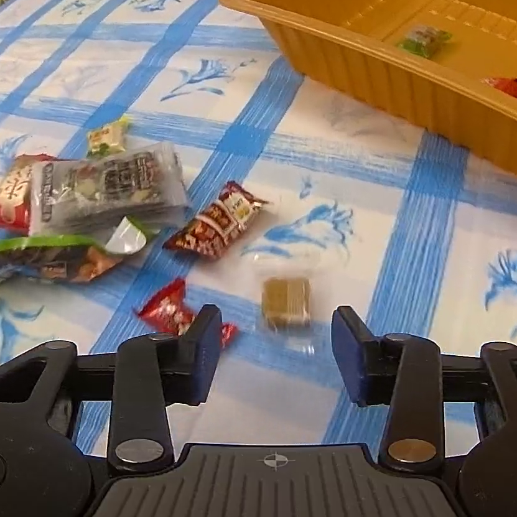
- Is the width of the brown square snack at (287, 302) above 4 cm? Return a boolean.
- False
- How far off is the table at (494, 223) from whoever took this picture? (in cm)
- 21.8 cm
